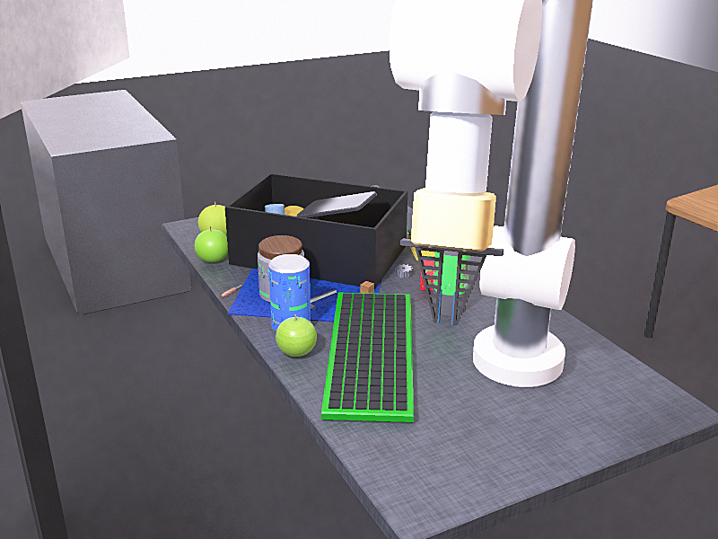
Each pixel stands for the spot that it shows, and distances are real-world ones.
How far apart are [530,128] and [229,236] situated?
67.9 cm

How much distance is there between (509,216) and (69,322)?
76.39 inches

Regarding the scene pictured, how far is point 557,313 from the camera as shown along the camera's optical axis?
4.737ft

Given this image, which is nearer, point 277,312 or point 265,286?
point 277,312

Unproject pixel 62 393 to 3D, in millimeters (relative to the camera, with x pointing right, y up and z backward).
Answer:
(-847, -352, -2351)

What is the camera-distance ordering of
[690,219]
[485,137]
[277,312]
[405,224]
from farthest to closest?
1. [690,219]
2. [405,224]
3. [277,312]
4. [485,137]

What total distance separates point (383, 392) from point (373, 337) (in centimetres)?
15.3

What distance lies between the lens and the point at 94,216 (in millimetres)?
2631

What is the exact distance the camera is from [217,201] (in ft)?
12.001

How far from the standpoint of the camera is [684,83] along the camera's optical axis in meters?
5.614

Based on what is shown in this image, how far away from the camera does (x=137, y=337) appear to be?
2625 millimetres

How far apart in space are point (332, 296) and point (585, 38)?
0.644m

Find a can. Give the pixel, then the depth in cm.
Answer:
[289, 288], 132.4 cm

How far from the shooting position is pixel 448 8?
2.389ft

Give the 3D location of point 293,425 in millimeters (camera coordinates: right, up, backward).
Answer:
(-178, -420, -2224)

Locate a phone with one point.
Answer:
(337,205)

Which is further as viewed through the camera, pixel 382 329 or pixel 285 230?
pixel 285 230

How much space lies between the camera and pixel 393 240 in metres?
1.585

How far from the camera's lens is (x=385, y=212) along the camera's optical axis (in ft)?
5.450
